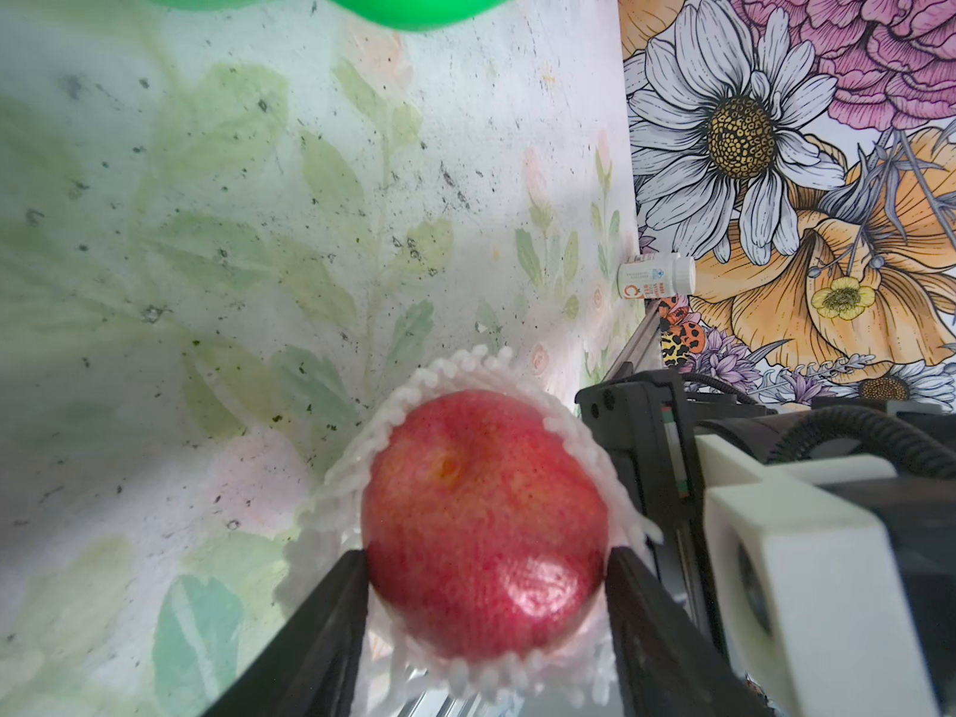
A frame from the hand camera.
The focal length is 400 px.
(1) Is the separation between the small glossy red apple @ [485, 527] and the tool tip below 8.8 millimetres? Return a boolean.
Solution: false
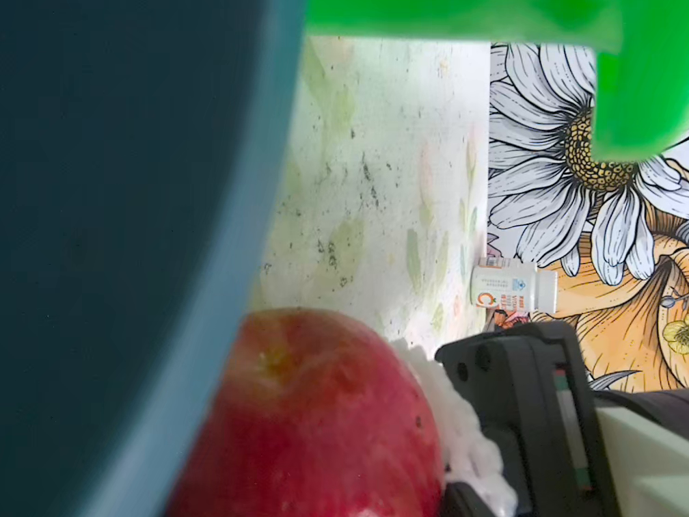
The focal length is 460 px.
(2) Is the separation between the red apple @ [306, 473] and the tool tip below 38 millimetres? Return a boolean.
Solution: true
